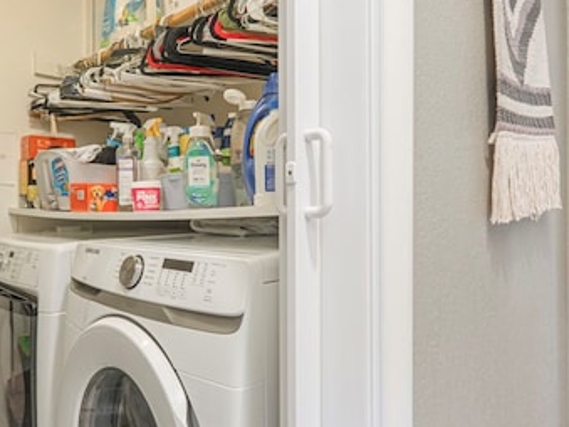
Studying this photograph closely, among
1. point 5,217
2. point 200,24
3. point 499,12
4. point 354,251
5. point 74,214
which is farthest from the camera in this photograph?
point 5,217

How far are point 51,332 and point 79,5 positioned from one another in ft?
5.27

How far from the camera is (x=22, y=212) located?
6.29 feet

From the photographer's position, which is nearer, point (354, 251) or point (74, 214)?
point (354, 251)

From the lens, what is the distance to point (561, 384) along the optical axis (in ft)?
4.02

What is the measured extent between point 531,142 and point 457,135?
21 centimetres

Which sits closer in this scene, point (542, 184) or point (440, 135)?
point (440, 135)

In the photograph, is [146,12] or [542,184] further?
[146,12]

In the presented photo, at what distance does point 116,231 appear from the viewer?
1857mm

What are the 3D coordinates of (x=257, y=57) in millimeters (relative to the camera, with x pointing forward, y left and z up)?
(1323, 74, 414)

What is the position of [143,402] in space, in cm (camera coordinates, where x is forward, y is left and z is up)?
(102, 30, -40)

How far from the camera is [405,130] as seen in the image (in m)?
0.71

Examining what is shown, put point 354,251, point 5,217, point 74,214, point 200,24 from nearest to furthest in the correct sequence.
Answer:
point 354,251, point 200,24, point 74,214, point 5,217

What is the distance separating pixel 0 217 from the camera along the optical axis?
6.57 ft

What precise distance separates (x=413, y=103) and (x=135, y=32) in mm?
1391

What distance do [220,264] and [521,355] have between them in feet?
2.20

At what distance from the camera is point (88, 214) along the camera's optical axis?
1555mm

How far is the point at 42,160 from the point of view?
1825 mm

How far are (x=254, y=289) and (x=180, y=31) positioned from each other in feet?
2.64

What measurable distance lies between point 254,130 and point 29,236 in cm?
118

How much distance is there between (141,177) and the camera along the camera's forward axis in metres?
1.47

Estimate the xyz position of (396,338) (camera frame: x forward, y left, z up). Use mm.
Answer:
(699, -159, -179)

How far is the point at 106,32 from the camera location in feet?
6.77
